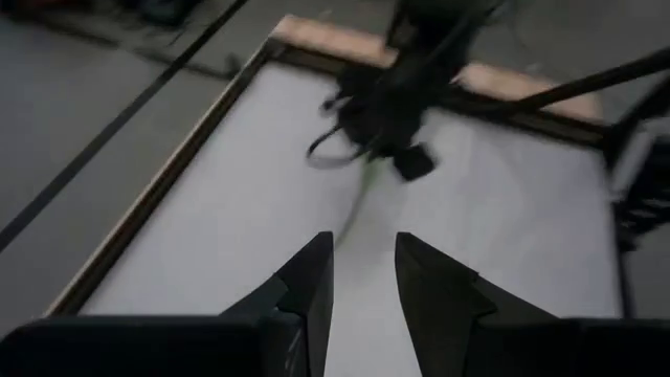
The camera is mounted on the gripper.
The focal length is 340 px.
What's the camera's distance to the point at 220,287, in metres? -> 0.48 metres.
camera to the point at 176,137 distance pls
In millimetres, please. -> 1707 millimetres.
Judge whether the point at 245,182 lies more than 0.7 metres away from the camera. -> No.
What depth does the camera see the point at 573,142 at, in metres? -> 0.67 metres.
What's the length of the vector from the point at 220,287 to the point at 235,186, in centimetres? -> 17 centimetres.
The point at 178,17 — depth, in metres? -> 2.22 metres.
